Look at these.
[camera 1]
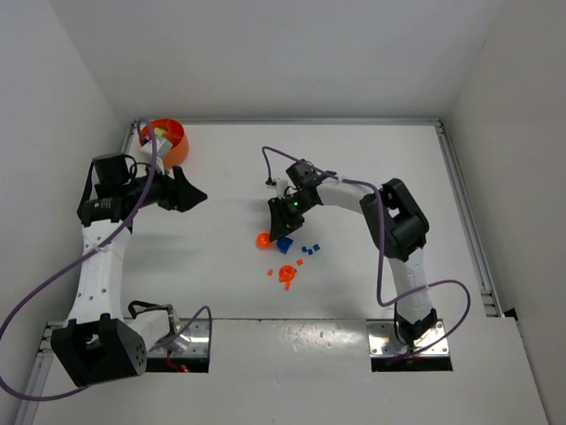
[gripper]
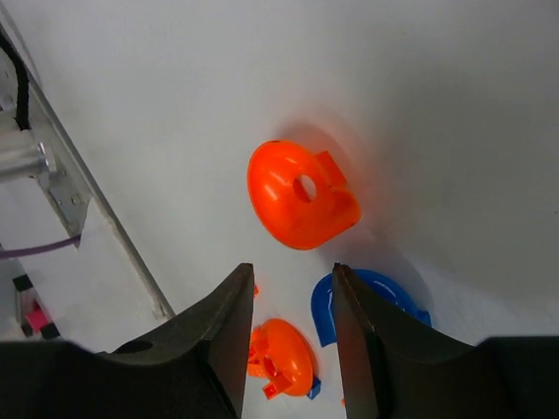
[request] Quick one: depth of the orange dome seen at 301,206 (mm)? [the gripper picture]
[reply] Estimated at 164mm.
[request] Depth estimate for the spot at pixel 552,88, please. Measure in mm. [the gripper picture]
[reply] 98mm.
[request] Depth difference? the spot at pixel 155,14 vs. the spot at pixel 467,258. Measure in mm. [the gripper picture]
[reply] 78mm, approximately.
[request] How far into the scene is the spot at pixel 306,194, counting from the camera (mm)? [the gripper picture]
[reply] It's 168mm away.
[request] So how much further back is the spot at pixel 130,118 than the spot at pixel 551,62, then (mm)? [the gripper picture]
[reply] The spot at pixel 130,118 sits 173mm further back.
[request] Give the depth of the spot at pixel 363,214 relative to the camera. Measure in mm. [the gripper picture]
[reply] The camera is 156mm from the spot at pixel 363,214.
